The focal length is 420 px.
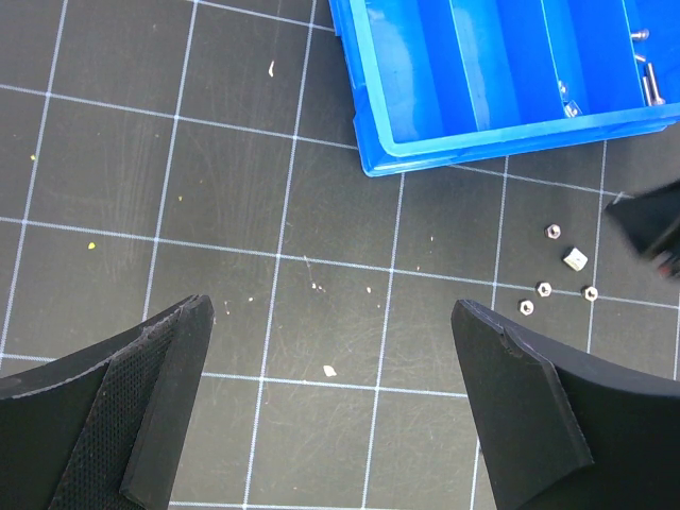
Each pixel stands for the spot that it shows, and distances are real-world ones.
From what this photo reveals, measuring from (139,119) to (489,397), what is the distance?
360mm

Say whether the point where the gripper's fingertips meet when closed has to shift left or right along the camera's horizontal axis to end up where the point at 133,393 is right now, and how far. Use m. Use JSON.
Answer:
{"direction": "left", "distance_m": 0.043}

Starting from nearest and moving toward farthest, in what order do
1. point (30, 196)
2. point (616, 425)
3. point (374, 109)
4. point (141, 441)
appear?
point (616, 425)
point (141, 441)
point (374, 109)
point (30, 196)

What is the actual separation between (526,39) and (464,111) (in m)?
0.106

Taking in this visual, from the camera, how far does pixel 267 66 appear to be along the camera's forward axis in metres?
0.377

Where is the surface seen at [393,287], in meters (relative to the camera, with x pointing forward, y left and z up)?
(0.387, -0.049, -0.028)

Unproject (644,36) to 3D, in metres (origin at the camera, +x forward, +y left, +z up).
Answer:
(0.432, -0.318, 0.231)

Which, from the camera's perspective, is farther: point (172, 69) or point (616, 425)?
point (172, 69)

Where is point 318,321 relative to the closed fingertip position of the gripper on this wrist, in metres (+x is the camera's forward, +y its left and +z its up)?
(0.224, 0.017, -0.039)

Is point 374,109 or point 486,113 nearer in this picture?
point 374,109

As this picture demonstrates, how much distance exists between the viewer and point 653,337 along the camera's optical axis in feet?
1.411

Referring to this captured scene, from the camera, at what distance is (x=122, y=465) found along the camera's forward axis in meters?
0.088

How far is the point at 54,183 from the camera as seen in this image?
0.342 metres

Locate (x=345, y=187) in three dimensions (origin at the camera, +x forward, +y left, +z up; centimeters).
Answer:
(38.4, -0.4, 6.4)

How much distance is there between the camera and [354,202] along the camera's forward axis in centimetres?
38.4

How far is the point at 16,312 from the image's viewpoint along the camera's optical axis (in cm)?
33.3

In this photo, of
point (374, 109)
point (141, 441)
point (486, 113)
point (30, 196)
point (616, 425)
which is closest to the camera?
point (616, 425)

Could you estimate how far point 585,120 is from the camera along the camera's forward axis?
1.083ft

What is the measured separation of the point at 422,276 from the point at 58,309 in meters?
0.313

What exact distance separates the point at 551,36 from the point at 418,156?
0.213 m

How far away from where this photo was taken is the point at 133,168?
0.354 metres

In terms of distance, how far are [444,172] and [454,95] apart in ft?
0.232

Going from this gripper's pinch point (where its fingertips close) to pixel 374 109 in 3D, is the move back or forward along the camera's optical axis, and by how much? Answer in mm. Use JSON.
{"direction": "forward", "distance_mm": 155}

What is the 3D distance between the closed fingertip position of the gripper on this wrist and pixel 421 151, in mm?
194

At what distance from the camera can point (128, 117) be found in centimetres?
35.5

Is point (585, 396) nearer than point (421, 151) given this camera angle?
Yes

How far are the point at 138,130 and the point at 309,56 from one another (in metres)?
0.166
